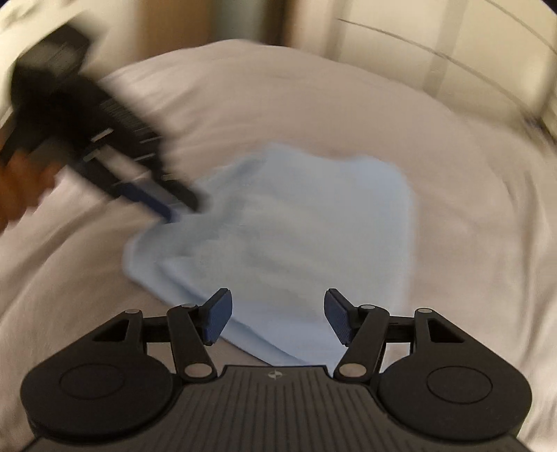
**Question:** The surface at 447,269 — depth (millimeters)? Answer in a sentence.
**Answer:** The depth of the surface at 447,269 is 278 mm.

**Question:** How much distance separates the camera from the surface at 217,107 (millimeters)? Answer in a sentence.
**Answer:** From where the picture was taken, the surface at 217,107 is about 424 mm away.

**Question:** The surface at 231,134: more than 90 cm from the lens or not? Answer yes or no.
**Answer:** no

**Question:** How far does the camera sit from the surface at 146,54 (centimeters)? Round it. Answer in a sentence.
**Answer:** Looking through the camera, the surface at 146,54 is about 136 cm away.

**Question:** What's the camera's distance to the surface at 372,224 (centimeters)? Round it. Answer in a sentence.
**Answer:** From the viewpoint of this photo, the surface at 372,224 is 30 cm away.

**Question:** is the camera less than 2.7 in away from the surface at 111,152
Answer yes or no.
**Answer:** no

